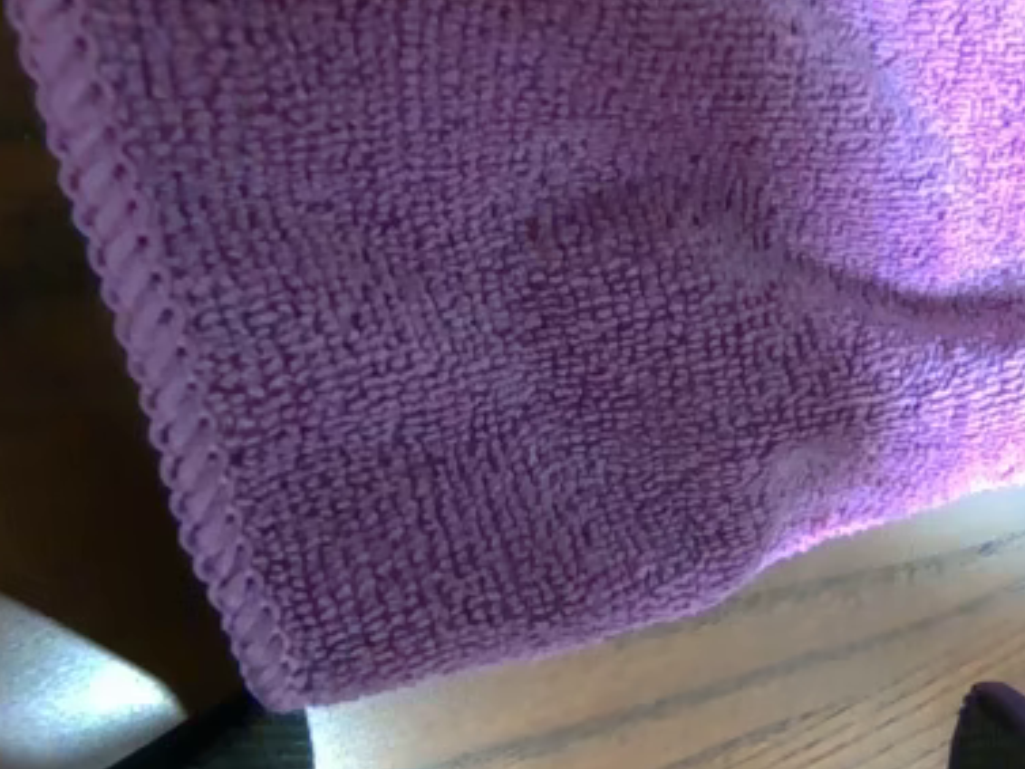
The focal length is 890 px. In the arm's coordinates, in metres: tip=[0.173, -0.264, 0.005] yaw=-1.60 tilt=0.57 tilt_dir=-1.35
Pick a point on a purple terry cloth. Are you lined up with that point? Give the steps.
Purple terry cloth: pixel (662, 243)
Going straight down, the gripper lands at: (535, 643)
Offset right in the picture ≈ 0.012 m
Offset up in the picture ≈ 0.049 m
Picture right, in the arm's axes = (cos(yaw), sin(yaw)) = (cos(-1.60), sin(-1.60)) = (-0.029, -1.000)
Picture up, in the arm's axes = (-sin(yaw), cos(yaw)) = (1.000, -0.029)
Move = offset right * picture right + offset up * picture up = 0.012 * (-0.029, -1.000) + 0.049 * (1.000, -0.029) = (0.049, -0.013) m
Goal = tip + move = (0.173, -0.264) + (0.049, -0.013) = (0.222, -0.277) m
Distance to move = sqrt(0.049^2 + (-0.013)^2) = 0.051 m
Lined up (within 0.02 m)? 0.051 >= 0.02, so no
